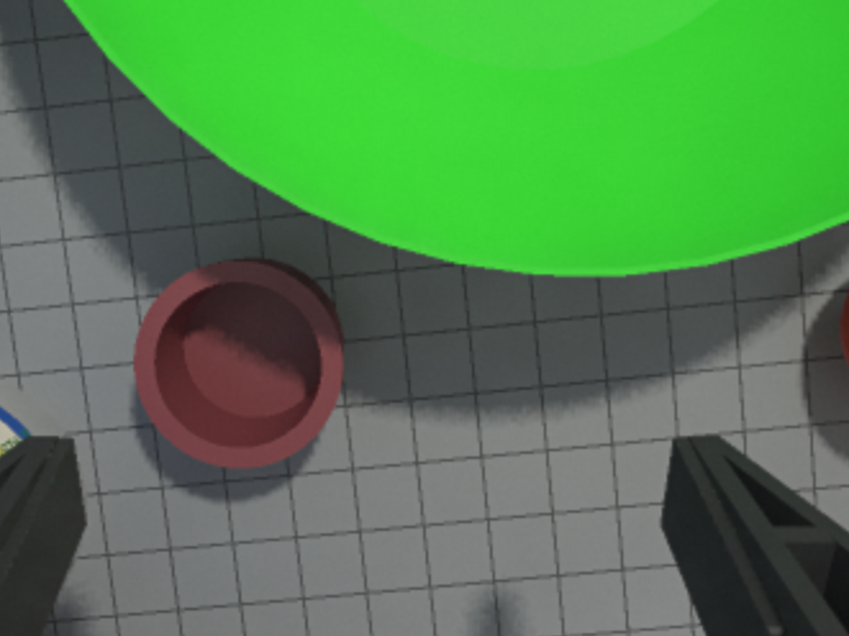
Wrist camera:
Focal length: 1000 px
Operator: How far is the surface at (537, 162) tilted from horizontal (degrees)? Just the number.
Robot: 52
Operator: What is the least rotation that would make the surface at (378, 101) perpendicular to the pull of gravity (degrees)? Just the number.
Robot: 48
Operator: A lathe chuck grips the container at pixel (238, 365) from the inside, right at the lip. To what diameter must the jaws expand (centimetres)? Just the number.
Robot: 3.6
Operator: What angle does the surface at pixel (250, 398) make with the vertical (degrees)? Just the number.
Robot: 90
